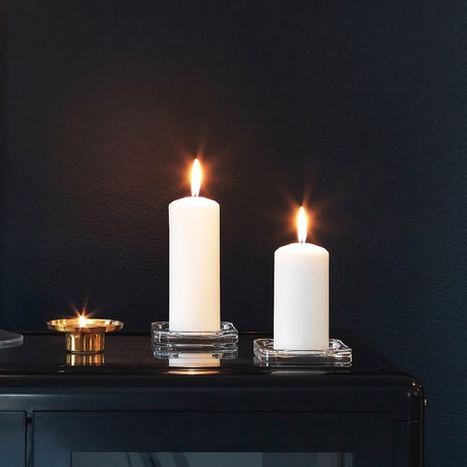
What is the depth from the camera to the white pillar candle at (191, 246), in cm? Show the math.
Edges: (196, 158), (195, 333)
Actual span across the view ≈ 18.8 cm
Apparent span = √((196 - 195)² + (333 - 158)²) = 175 px
Focal length ≈ 1690 px
Depth = focal length · actual span / apparent span = 1690 · 18.8 / 175 = 181.6 cm
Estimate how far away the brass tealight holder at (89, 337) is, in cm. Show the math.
Edges: (47, 326), (123, 326)
Actual span across the view ≈ 8.2 cm
Apparent span = 123 - 47 = 76 px
Depth = focal length · actual span / apparent span = 1690 · 8.2 / 76 = 182.3 cm
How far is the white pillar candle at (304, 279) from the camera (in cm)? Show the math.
Edges: (301, 205), (300, 352)
Actual span across the view ≈ 15.3 cm
Apparent span = √((301 - 300)² + (352 - 205)²) = 147 px
Depth = focal length · actual span / apparent span = 1690 · 15.3 / 147 = 175.9 cm
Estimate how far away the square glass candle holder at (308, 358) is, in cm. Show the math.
Edges: (253, 352), (352, 354)
Actual span across the view ≈ 10.3 cm
Apparent span = √((352 - 253)² + (354 - 352)²) = 99 px
Depth = focal length · actual span / apparent span = 1690 · 10.3 / 99 = 175.8 cm
